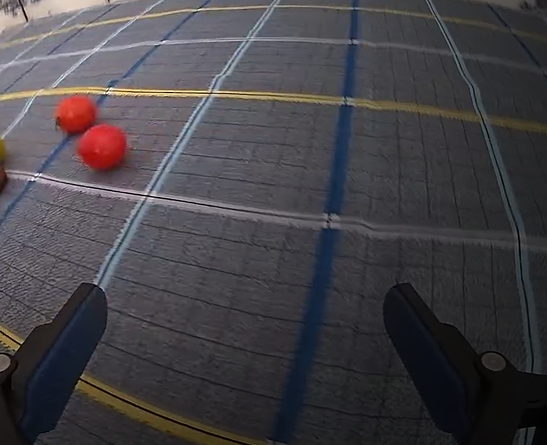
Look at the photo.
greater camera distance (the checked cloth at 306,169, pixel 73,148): Pixel 73,148.
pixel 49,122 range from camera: 27 centimeters.
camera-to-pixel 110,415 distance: 12 centimeters.
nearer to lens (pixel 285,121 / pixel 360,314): Pixel 360,314.
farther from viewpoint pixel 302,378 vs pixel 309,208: Pixel 309,208.
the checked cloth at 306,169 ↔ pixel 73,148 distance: 18 centimeters.
